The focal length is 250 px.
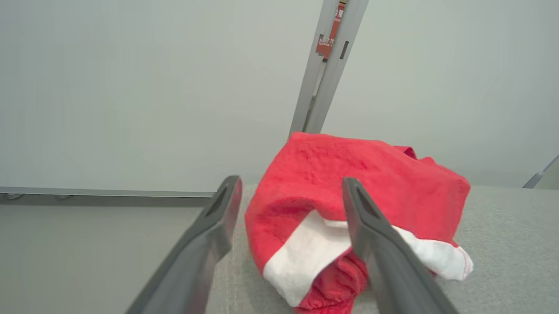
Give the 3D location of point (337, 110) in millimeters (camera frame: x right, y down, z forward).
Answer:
(135, -109, 592)

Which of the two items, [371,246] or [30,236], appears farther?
[30,236]

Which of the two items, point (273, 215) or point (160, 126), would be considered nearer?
point (273, 215)

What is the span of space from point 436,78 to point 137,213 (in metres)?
0.812

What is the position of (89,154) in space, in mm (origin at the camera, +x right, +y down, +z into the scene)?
(-413, -5, 542)

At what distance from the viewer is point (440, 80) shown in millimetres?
585

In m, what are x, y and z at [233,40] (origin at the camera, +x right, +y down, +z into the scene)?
(-0.084, -0.215, 0.468)

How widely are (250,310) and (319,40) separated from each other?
1.550 ft

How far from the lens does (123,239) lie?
0.592 metres

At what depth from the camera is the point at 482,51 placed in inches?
21.82

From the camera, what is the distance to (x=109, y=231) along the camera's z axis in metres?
0.602

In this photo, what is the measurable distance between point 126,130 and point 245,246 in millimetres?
411

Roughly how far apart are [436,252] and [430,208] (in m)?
0.036

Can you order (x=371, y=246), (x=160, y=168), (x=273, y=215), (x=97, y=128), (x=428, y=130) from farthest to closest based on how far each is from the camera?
(x=428, y=130)
(x=160, y=168)
(x=97, y=128)
(x=273, y=215)
(x=371, y=246)

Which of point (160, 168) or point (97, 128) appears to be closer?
point (97, 128)

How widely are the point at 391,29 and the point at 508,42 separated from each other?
0.984 feet

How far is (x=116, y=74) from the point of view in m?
0.462

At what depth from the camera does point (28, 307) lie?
1.435 ft

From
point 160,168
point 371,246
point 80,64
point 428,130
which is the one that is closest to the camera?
point 371,246

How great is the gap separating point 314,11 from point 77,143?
547mm

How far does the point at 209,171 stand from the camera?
62.7 centimetres

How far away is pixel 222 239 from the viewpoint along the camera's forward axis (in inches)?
3.38

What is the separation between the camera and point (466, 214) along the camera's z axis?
0.347m
